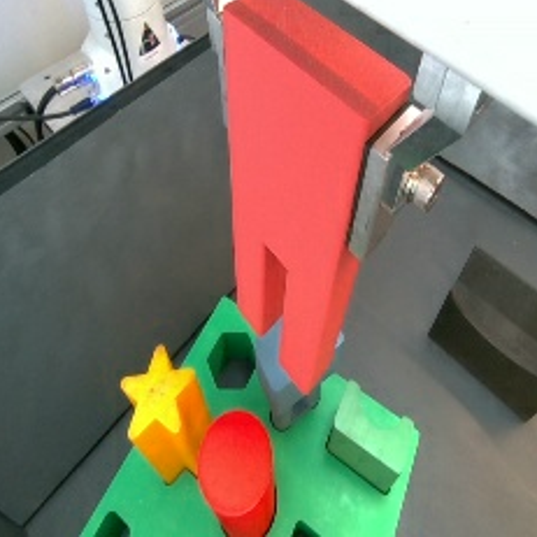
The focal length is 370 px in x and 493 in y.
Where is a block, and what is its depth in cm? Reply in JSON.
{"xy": [168, 426], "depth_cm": 25.1}
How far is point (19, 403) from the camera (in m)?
0.347
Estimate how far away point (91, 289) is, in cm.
38.3
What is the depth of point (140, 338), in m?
0.410
